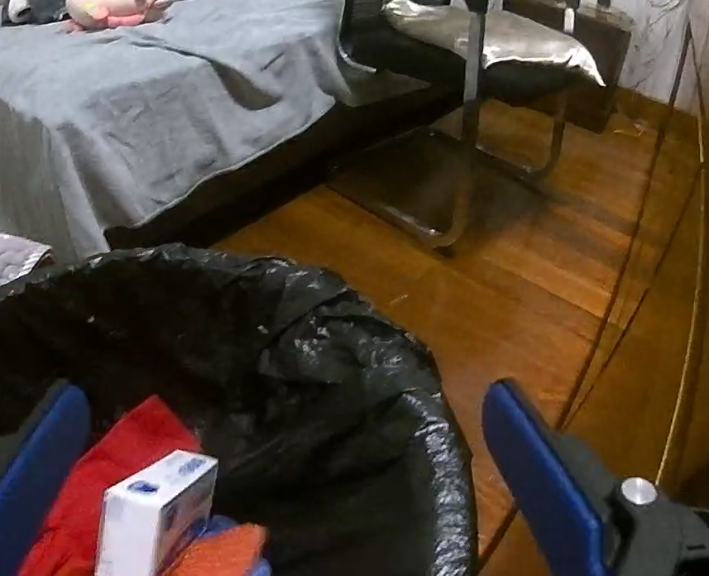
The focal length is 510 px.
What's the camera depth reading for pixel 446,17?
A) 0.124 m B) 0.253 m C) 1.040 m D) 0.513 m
C) 1.040 m
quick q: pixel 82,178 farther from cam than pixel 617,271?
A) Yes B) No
B) No
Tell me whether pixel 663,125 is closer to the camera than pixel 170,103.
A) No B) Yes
A) No
